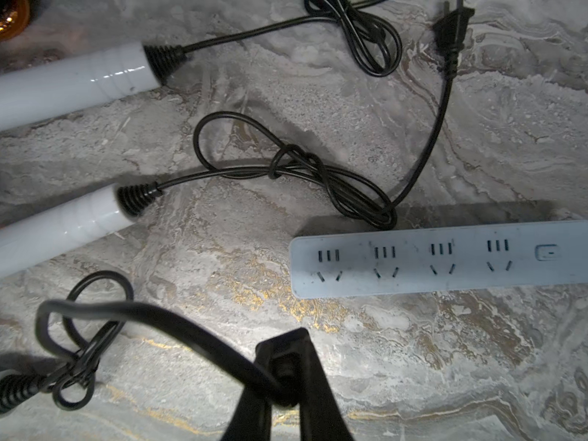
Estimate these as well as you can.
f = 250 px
the point at (40,213)-to-point at (14,49) depth gap - 0.036 meters.
the point at (464,275)-to-point at (431,168) depth gap - 0.033 meters.
sensor-to-point at (355,68) distance - 0.226 meters.
the point at (162,356) z distance from camera - 0.209 meters.
depth reading for the point at (109,50) - 0.190 meters.
